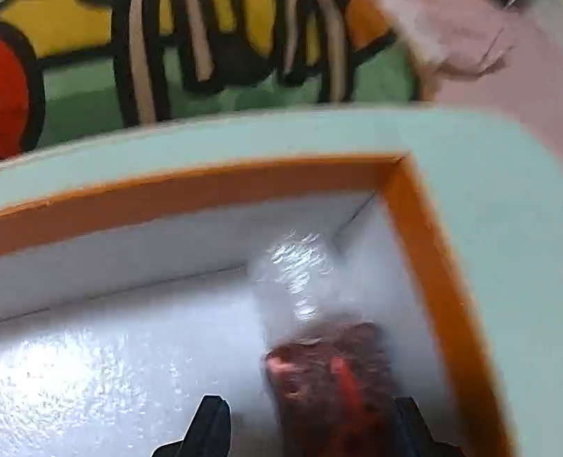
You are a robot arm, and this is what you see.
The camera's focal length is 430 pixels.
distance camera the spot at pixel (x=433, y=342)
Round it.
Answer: Approximately 4 inches.
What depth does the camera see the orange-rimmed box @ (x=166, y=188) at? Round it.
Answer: Approximately 4 inches.
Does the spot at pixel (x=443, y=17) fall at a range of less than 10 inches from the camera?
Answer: No.
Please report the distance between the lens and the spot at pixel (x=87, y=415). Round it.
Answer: Approximately 5 inches.
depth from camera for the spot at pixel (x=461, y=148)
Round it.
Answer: Approximately 8 inches.
